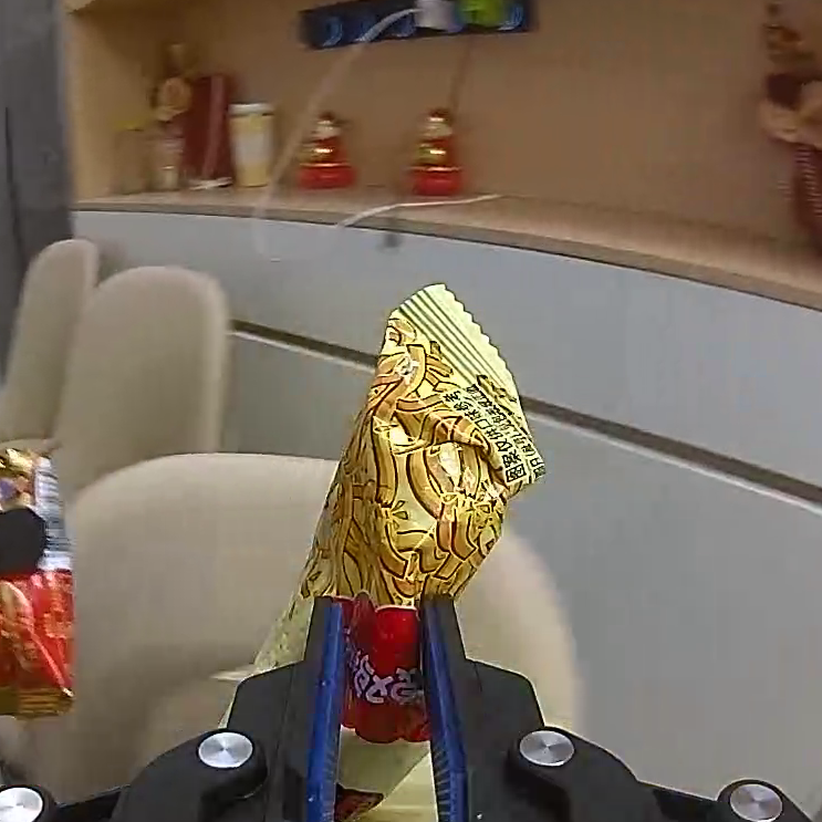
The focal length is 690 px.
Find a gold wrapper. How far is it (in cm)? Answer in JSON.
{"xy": [435, 460], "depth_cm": 11.8}
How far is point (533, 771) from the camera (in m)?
0.071
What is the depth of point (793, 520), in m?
0.622
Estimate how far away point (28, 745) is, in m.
0.427
